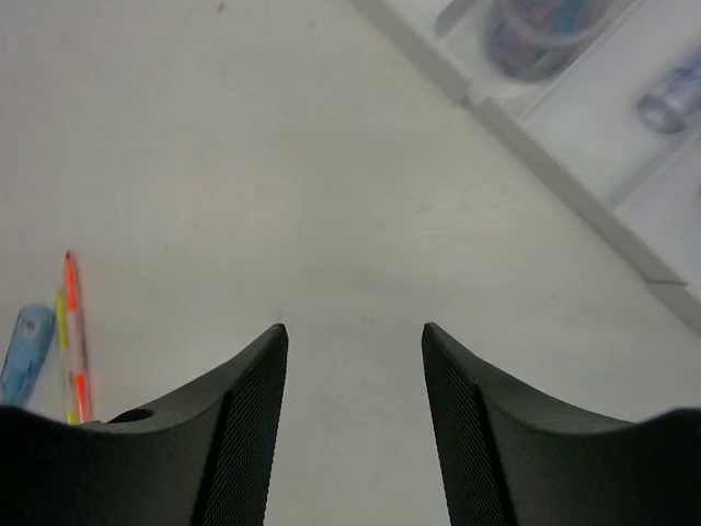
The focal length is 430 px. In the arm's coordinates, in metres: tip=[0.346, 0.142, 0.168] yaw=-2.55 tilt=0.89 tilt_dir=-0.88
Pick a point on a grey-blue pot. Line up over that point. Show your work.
Grey-blue pot: pixel (538, 29)
Where the gripper would land: (386, 296)
Gap right in the image ≈ 0.091 m
Gap up in the image ≈ 0.156 m
Image right, in the arm's axes = (cos(yaw), sin(yaw)) = (cos(-2.55), sin(-2.55)) = (-0.830, -0.558)
Image up, in the arm's axes = (-sin(yaw), cos(yaw)) = (0.558, -0.830)
Move = gap right × image right + gap up × image up = 0.091 × (-0.830, -0.558) + 0.156 × (0.558, -0.830) = (0.012, -0.180) m
New position = tip + move = (0.346, 0.142) + (0.012, -0.180) = (0.358, -0.038) m
Length of the move = √(0.012² + (-0.180)²) = 0.180 m
Lined up already (within 0.02 m)? 0.180 ≥ 0.02, so no
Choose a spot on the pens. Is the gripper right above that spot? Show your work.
Pens: pixel (71, 328)
Where the gripper would land: (386, 296)
Gap right in the image ≈ -0.240 m
Gap up in the image ≈ -0.025 m
Image right, in the arm's axes = (cos(yaw), sin(yaw)) = (cos(-2.55), sin(-2.55)) = (-0.830, -0.558)
Image up, in the arm's axes = (-sin(yaw), cos(yaw)) = (0.558, -0.830)
Move = gap right × image right + gap up × image up = -0.240 × (-0.830, -0.558) + (-0.025) × (0.558, -0.830) = (0.185, 0.155) m
New position = tip + move = (0.346, 0.142) + (0.185, 0.155) = (0.531, 0.297) m
Length of the move = √(0.185² + 0.155²) = 0.241 m
Lined up (within 0.02 m)? 0.241 ≥ 0.02, so no
